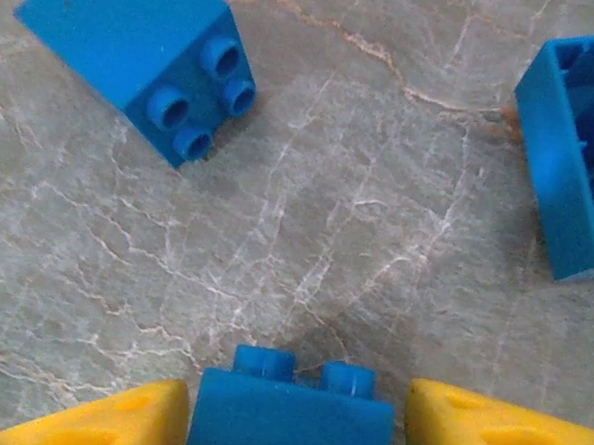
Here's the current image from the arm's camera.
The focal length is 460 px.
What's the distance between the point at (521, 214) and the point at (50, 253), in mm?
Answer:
118 mm
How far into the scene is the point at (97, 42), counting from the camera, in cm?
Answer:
9.6 cm
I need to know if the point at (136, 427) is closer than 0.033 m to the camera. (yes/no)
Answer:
No
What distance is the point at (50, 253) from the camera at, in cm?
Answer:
11.9 cm
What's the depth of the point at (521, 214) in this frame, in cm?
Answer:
10.9 cm
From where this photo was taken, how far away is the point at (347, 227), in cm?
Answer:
11.3 cm
